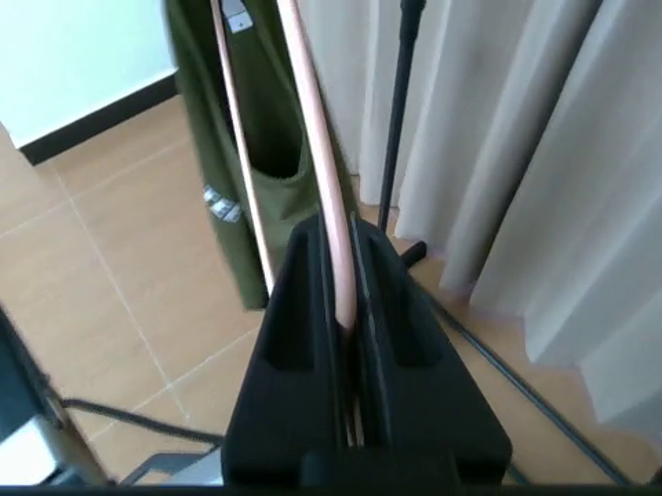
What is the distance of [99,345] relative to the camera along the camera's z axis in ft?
3.98

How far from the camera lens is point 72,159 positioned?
159.4cm

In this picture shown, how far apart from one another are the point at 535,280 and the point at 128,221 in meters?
1.20

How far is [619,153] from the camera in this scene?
2.326ft

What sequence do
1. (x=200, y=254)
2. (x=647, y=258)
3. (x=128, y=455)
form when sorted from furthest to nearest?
(x=200, y=254), (x=128, y=455), (x=647, y=258)

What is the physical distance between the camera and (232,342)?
119.5 cm

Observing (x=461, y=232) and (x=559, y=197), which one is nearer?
(x=559, y=197)

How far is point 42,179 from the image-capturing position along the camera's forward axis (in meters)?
1.55

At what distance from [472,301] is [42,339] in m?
1.21

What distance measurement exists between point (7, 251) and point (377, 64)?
131.3 cm

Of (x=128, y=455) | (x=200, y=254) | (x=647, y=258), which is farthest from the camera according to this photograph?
(x=200, y=254)

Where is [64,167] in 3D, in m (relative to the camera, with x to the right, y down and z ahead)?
(-0.980, -0.296, 1.576)

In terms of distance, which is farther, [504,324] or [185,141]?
[185,141]

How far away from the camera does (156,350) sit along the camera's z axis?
1194mm

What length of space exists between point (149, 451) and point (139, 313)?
386 mm

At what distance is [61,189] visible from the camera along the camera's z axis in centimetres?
152.3

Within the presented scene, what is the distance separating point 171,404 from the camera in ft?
3.66

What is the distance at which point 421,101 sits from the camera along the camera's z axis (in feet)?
3.17

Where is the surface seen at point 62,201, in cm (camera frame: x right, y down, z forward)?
(-93.2, -16.0, 149.2)

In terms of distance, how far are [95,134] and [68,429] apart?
1564mm

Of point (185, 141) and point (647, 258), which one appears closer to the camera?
point (647, 258)

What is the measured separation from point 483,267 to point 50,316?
1.23m

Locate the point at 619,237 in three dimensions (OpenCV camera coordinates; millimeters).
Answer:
(520, -18, 836)
